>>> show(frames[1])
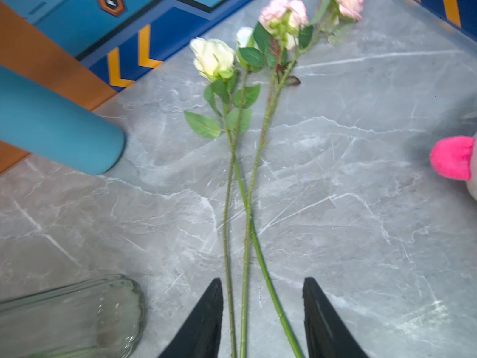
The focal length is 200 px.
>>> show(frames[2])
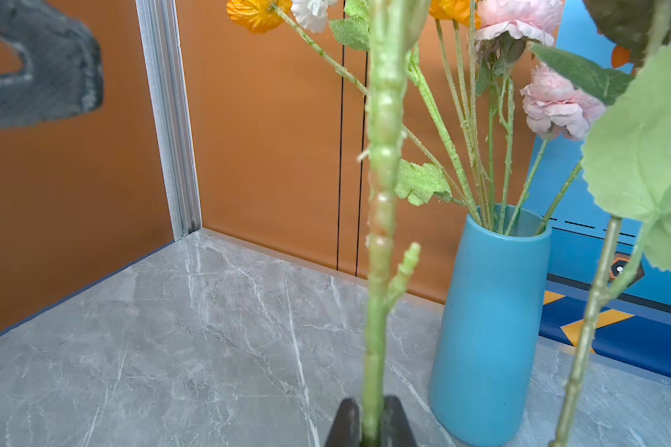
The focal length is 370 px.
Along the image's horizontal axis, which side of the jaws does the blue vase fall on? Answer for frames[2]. right
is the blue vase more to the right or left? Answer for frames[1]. left
